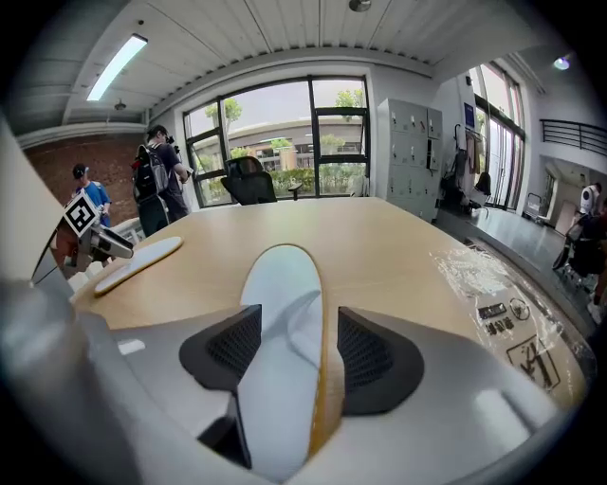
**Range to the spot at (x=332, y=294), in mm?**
Looking through the camera, the spot at (x=332, y=294) is about 158 millimetres away.

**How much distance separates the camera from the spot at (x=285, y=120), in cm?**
The z-distance from the camera to the spot at (x=285, y=120) is 199.0 centimetres.

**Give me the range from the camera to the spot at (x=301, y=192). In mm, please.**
The estimated depth of the spot at (x=301, y=192) from the camera is 2538 millimetres.

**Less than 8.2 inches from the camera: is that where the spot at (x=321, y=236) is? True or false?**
false

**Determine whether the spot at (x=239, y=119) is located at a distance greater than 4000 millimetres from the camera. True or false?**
false

